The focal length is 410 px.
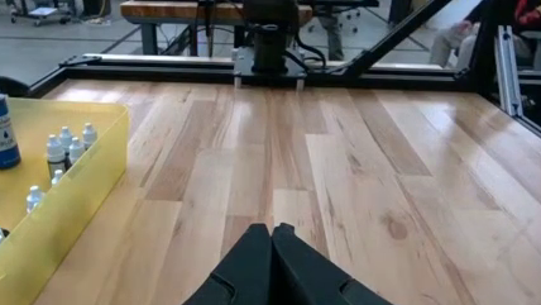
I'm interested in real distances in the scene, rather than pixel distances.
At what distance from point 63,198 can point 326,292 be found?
293mm

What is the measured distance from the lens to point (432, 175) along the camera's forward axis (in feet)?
1.55

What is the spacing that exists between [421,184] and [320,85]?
1.171 ft

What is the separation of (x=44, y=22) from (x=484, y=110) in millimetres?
4937

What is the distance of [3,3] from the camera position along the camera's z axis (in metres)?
4.54

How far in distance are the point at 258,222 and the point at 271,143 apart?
0.17 meters

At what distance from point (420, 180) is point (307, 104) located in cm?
26.1

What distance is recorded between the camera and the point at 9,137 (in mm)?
420

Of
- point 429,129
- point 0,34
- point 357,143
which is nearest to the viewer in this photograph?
point 357,143

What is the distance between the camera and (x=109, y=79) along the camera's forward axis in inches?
30.20

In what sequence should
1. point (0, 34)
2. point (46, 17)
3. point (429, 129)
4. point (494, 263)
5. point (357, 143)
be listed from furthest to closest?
point (46, 17) → point (0, 34) → point (429, 129) → point (357, 143) → point (494, 263)

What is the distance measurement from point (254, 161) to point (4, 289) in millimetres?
292

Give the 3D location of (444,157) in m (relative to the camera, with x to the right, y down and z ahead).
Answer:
(0.211, 0.007, 0.519)

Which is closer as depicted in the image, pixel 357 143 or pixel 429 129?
pixel 357 143

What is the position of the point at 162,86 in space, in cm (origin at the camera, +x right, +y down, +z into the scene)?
(-19.6, -11.8, 73.3)

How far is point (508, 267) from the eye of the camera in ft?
1.10

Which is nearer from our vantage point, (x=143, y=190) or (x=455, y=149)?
(x=143, y=190)

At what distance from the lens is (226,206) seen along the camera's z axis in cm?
38.8

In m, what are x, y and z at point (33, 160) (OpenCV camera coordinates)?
(-0.275, 0.008, 0.453)

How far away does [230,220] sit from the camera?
0.37 metres

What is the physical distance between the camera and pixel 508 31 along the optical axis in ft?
2.40

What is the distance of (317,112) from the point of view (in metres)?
0.64

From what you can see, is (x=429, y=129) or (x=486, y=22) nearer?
(x=429, y=129)
